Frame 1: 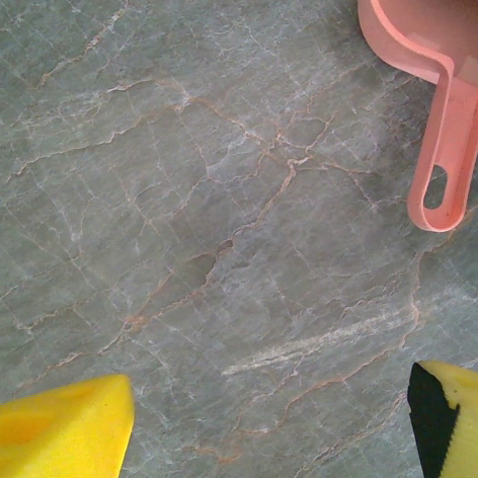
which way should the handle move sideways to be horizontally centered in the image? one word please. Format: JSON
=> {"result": "left"}
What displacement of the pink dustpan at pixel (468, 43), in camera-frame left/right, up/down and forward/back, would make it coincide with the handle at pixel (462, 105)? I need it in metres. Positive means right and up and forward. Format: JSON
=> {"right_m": -0.011, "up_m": -0.040, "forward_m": -0.015}
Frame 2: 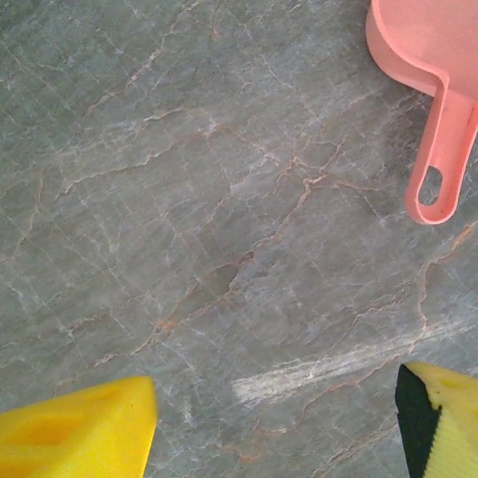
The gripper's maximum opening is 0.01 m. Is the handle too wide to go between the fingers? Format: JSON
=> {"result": true}
